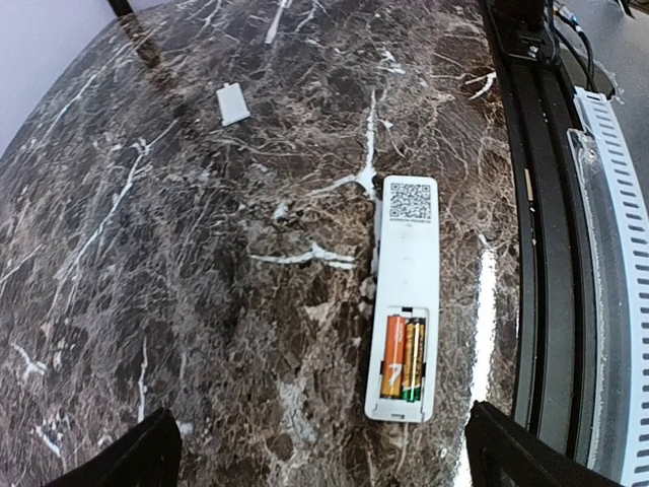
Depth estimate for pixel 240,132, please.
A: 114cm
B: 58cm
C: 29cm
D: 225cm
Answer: C
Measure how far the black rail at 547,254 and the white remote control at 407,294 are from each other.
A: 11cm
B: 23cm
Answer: A
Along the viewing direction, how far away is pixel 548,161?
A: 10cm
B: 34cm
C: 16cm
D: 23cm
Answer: D
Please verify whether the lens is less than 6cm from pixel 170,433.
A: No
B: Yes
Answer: A
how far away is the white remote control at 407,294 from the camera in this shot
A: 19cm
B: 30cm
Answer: A
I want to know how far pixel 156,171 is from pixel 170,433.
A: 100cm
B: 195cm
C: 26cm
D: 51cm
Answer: C
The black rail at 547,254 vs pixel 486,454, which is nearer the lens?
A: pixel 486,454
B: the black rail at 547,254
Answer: A
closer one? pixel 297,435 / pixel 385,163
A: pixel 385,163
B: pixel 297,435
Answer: B
